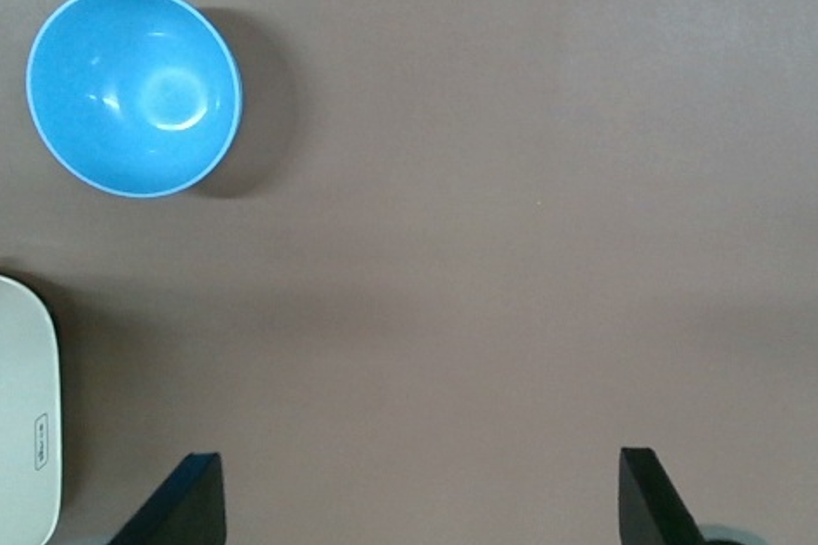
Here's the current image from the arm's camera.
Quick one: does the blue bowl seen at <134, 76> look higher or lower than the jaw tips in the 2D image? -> The blue bowl seen at <134, 76> is higher in the 2D image.
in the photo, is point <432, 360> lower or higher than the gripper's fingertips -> In the photo, point <432, 360> appears higher than the gripper's fingertips.
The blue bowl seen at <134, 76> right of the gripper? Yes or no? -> No.
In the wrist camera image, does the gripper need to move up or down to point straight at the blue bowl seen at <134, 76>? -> Move up in the image.
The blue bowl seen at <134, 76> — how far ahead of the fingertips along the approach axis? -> 0.314 m from the fingertips.
